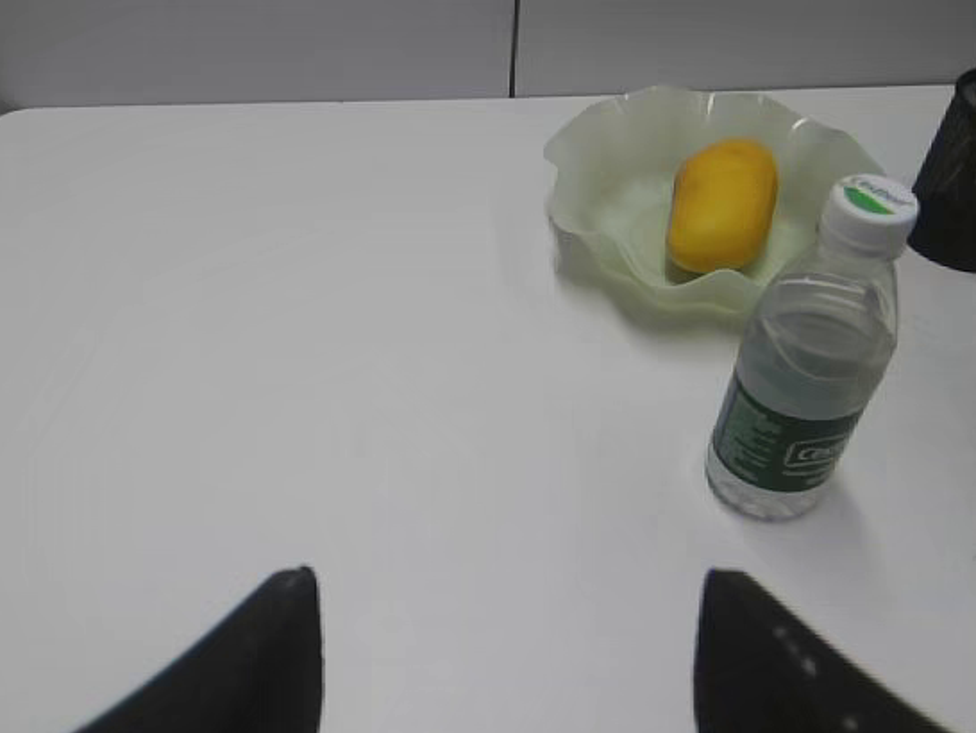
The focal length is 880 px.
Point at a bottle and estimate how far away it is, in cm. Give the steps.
Pixel: (817, 347)
Edge pixels: (753, 314), (880, 378)
Size in pixels = √((880 − 753)² + (378 − 314)²) = 142 px
Actual size ≈ 5.7 cm
Distance from the camera = focal length × actual size / size in pixels = 880 × 5.7 / 142 = 35.3 cm
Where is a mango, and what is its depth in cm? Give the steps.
Pixel: (726, 186)
Edge pixels: (674, 199), (773, 212)
Size in pixels = √((773 − 674)² + (212 − 199)²) = 100 px
Actual size ≈ 6.1 cm
Distance from the camera = focal length × actual size / size in pixels = 880 × 6.1 / 100 = 53.7 cm
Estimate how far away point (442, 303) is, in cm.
53.2
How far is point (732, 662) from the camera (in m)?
0.103
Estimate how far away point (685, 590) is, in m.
0.401
